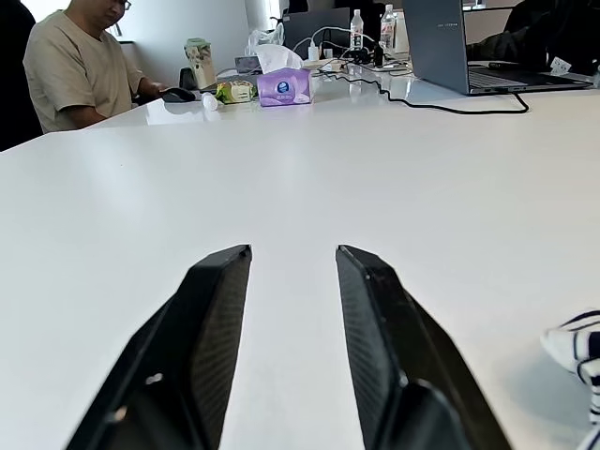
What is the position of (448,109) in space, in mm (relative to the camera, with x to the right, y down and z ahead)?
(253, -229, 491)

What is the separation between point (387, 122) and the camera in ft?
1.53

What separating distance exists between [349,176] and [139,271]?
22.1 centimetres

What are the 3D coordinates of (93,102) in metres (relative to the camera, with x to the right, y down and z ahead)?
(-0.732, -0.490, 0.995)

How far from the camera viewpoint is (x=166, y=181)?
13.66 inches

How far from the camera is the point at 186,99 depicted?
0.81 metres

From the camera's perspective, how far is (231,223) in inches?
10.04

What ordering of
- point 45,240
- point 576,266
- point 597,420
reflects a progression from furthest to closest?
point 45,240 → point 576,266 → point 597,420

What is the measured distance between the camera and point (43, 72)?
90.5 centimetres

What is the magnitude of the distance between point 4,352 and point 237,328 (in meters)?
0.18

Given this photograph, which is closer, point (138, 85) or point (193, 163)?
point (193, 163)

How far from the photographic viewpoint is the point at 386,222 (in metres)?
0.23

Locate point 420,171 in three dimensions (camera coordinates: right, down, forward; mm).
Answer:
(128, -77, 307)

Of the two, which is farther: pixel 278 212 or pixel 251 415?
pixel 278 212

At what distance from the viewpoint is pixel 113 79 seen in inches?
42.44

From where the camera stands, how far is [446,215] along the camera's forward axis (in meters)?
0.23

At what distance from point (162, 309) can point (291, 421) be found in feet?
0.27

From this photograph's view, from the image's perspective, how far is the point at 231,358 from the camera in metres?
0.07

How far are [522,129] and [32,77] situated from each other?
1382 mm

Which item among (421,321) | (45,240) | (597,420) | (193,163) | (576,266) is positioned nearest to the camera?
(421,321)

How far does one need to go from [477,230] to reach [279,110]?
52.3 centimetres

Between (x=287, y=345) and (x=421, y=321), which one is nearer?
(x=421, y=321)

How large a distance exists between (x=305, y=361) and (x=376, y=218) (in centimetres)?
14.0
